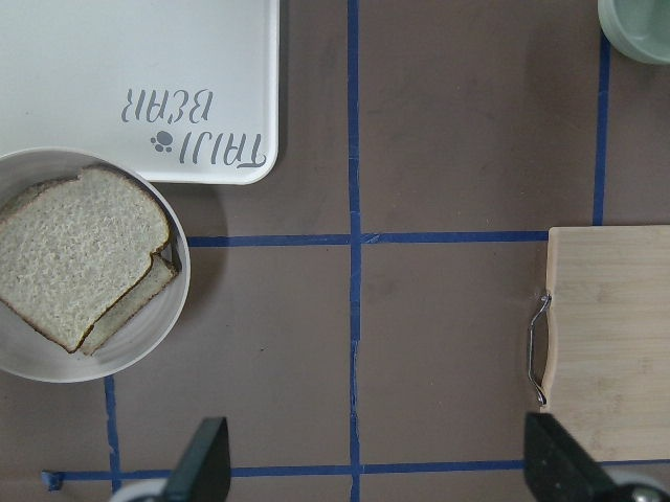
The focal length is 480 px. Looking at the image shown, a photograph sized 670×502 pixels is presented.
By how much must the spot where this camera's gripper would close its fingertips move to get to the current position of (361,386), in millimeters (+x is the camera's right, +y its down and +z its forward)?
(10, 80, 329)

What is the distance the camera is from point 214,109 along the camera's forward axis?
1.476 feet

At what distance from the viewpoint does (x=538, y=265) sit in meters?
0.477

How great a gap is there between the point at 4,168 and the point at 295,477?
0.396 metres

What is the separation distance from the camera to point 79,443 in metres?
0.486

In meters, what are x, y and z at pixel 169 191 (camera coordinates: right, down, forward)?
(-0.163, -0.053, 0.459)

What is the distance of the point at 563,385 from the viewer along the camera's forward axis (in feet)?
1.564

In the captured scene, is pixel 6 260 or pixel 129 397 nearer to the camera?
pixel 6 260

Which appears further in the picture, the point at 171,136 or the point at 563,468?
the point at 171,136

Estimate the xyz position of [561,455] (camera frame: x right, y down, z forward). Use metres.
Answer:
(0.055, 0.052, 0.121)

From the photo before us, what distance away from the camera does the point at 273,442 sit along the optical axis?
493 mm

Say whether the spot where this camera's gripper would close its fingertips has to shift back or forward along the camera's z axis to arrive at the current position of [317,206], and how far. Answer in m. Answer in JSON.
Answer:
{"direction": "forward", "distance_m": 0.305}

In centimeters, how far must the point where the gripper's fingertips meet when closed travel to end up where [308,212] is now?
32.3

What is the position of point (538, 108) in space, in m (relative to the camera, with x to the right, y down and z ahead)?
(0.187, -0.133, 0.459)

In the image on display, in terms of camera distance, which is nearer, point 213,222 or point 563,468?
point 563,468

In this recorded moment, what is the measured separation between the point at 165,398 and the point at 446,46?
0.435 metres

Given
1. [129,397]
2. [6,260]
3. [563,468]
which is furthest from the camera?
[129,397]

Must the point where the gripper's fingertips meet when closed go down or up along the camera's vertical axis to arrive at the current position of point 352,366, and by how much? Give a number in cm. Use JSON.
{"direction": "down", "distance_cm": 5.9}

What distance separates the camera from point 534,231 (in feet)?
1.552

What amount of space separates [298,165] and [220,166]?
74 millimetres

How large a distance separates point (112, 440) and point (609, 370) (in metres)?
0.501

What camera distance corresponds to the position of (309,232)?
0.468 metres

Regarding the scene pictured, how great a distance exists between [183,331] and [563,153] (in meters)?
0.407

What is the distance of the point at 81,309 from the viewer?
0.416 meters

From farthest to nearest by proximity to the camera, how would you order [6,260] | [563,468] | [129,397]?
[129,397] > [6,260] > [563,468]

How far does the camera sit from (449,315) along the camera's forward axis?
1.580 feet

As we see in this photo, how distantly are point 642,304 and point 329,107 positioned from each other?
35.7cm
